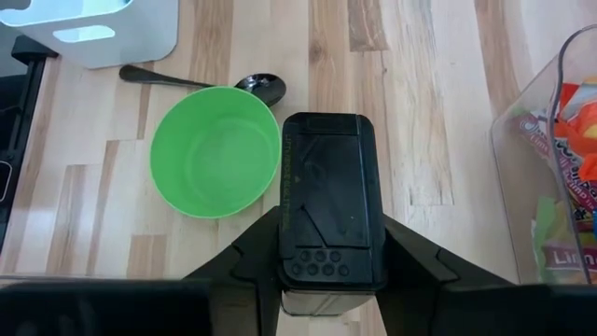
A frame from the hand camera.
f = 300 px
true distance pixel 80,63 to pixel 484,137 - 0.43 m
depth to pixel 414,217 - 0.27 m
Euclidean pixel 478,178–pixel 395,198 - 0.08 m
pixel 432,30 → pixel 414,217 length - 0.20 m
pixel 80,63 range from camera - 0.34 m
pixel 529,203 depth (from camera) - 0.25 m
